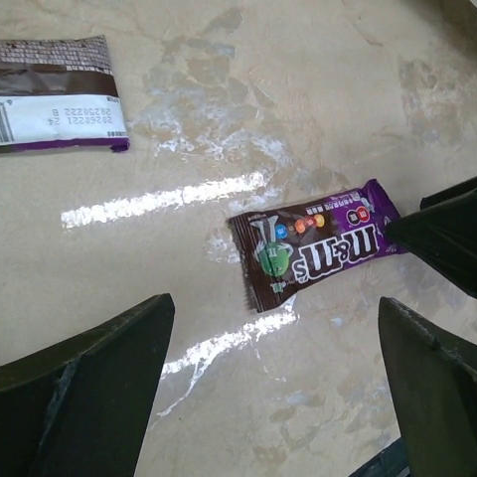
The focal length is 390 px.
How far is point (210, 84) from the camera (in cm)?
24.7
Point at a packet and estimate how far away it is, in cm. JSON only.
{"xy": [43, 94], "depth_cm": 18.5}
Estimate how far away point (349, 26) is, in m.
0.31
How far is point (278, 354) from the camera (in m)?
0.26
